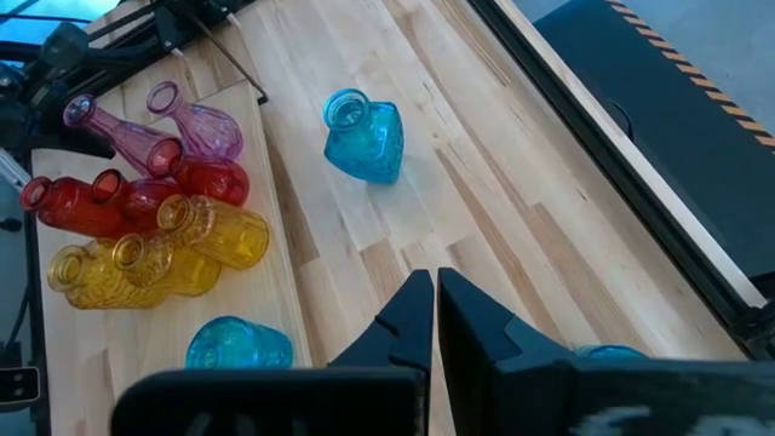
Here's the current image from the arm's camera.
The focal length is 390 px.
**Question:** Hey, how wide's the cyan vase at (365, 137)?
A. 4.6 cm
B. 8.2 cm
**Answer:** B

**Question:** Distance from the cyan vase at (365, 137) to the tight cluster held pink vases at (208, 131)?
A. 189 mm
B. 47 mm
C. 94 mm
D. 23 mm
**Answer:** A

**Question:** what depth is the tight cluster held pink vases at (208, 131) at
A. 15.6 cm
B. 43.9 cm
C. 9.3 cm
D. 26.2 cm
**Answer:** B

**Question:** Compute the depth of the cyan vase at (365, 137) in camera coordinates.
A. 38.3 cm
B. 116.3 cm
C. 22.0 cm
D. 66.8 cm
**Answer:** A

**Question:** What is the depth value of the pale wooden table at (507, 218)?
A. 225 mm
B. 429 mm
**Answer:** B

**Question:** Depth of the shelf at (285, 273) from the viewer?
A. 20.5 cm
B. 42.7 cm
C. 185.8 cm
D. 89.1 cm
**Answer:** B

